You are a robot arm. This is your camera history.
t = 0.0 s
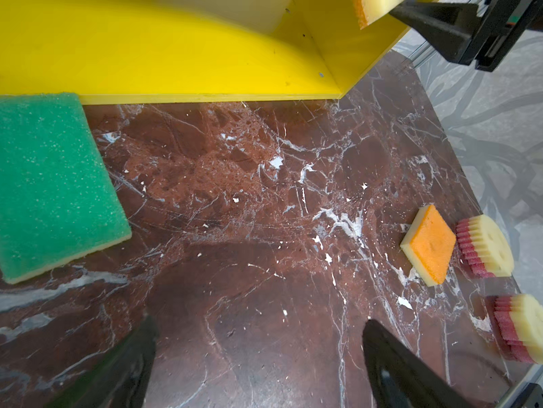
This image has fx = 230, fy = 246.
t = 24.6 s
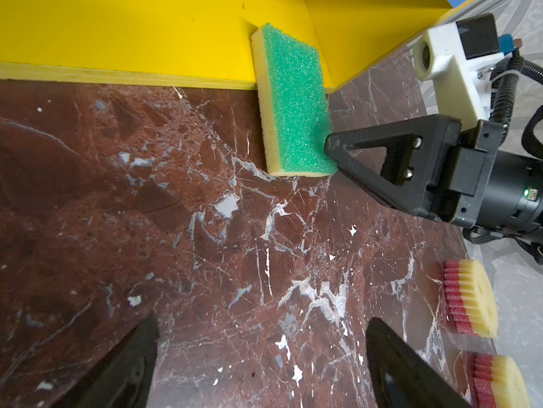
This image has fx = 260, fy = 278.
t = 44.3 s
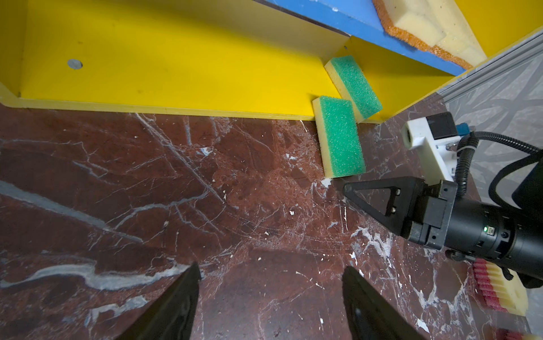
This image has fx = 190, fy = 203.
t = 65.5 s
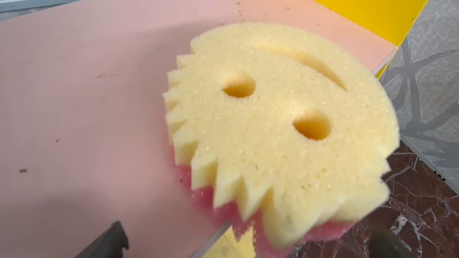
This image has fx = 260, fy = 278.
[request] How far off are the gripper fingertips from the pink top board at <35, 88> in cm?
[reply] 14.0 centimetres
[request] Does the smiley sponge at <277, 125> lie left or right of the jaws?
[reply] Right
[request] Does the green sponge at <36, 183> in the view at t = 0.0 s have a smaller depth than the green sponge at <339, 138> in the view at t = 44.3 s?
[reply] Yes
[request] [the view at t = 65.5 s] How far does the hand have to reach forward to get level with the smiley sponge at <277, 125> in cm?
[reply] 2.5 centimetres
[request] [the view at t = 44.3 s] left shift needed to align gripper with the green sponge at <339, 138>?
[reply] No
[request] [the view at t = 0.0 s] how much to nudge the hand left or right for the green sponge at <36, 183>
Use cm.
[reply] 14.5 centimetres to the left
